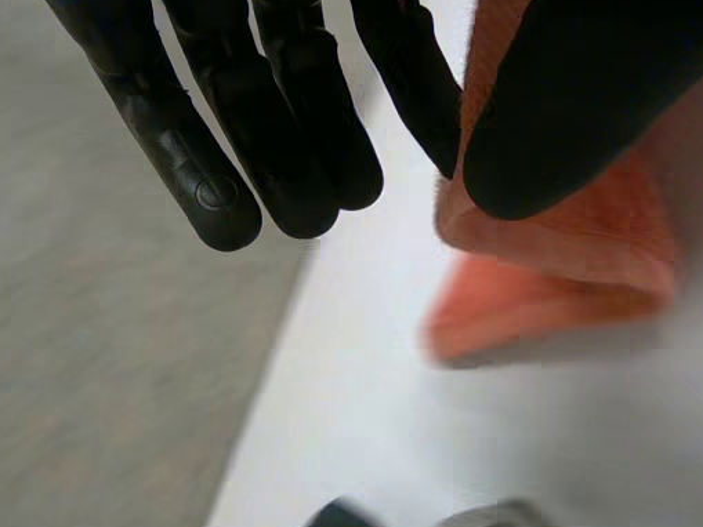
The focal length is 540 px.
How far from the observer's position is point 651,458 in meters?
0.231

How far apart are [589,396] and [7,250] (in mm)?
506

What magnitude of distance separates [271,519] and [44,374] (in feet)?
0.822

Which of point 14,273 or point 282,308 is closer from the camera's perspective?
point 14,273

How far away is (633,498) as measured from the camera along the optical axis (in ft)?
0.756

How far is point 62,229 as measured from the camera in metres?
0.532

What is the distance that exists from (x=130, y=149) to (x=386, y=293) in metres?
0.315

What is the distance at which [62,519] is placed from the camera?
0.513 metres

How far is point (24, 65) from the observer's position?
20.75 inches

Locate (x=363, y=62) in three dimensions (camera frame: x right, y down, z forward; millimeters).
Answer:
(17, -270, 716)

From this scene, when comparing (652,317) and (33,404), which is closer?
(652,317)

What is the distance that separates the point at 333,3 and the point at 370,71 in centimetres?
9.9

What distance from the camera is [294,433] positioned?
0.506 meters

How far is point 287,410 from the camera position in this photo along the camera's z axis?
534 mm

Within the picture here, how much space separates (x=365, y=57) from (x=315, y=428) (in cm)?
48.7

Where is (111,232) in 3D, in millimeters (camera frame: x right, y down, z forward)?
(-243, -32, 553)

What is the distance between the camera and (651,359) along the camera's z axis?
247 mm

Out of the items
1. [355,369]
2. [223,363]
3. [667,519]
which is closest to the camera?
[667,519]

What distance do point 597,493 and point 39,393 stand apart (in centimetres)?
48.2

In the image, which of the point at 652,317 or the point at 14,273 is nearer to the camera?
the point at 652,317

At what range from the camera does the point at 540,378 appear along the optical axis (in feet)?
0.970

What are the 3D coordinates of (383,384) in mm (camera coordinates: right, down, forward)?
(25, 93, 423)

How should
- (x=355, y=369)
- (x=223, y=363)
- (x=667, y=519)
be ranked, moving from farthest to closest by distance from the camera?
(x=223, y=363) → (x=355, y=369) → (x=667, y=519)
